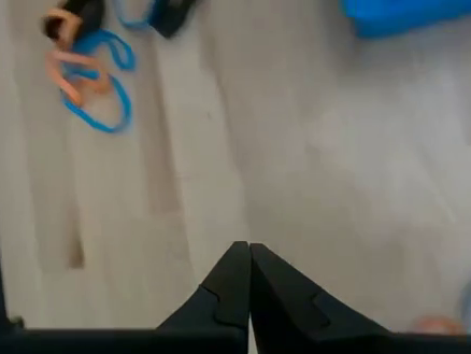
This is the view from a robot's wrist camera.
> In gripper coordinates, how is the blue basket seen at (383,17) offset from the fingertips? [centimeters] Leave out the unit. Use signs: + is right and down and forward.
(7.0, -7.8, 9.4)
